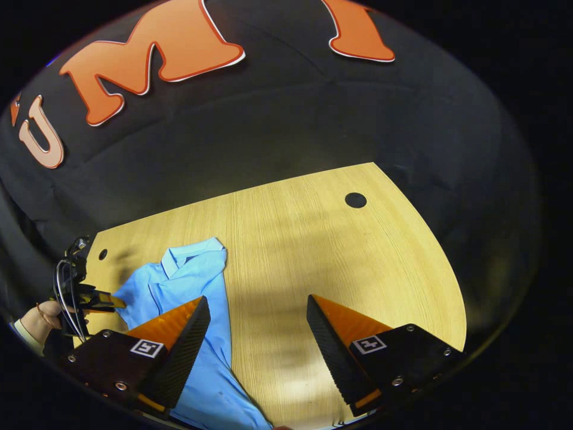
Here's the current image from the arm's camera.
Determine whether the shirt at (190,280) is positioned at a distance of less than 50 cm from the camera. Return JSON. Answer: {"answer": true}
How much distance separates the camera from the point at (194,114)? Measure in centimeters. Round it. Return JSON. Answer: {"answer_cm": 29}
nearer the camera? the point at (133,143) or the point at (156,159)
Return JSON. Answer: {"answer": "point at (133,143)"}
